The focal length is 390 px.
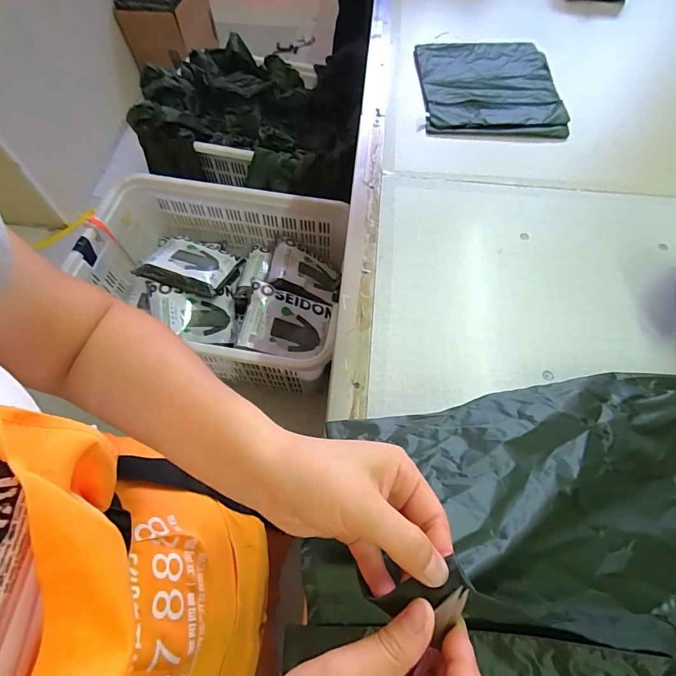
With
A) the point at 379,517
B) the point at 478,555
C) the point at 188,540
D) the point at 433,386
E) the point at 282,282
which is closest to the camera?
the point at 379,517

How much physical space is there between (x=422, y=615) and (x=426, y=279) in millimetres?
466

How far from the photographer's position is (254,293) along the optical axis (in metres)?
1.135

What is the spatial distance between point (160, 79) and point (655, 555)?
5.506 ft

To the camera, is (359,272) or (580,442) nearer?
(580,442)

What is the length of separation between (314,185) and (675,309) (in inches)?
39.73

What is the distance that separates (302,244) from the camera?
1370 millimetres

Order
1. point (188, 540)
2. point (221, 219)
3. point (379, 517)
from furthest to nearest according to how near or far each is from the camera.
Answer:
1. point (221, 219)
2. point (188, 540)
3. point (379, 517)

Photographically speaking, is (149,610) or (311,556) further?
(311,556)

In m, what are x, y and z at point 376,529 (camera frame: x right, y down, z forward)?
(0.019, 0.095, 0.194)

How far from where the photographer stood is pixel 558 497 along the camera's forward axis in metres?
0.304

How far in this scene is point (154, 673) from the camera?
264mm

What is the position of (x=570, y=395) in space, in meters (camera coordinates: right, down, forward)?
(0.232, 0.058, 0.392)

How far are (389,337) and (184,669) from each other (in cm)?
39.8

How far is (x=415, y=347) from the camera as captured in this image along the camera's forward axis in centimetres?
53.2

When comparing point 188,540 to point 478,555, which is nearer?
point 478,555

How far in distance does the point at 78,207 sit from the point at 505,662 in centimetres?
207.0

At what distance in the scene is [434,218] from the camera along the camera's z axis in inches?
25.56

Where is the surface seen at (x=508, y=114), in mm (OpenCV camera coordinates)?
(338, -442, 774)

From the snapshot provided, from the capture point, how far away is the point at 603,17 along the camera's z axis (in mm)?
982

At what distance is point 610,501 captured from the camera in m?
0.386

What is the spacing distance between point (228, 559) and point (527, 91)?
0.981m

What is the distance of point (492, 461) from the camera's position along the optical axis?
1.045 feet
